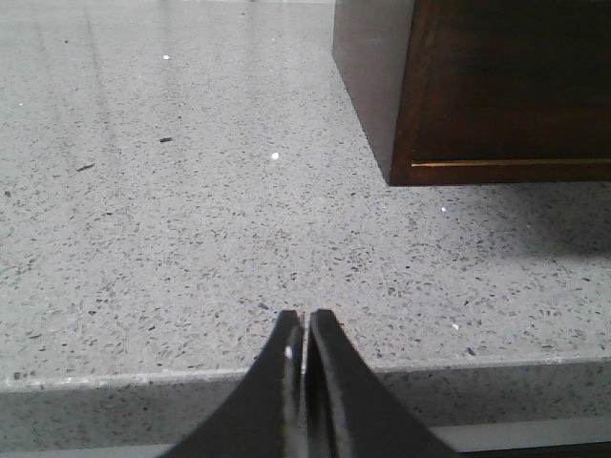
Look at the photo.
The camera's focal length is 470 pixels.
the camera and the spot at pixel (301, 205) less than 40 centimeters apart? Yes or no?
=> yes
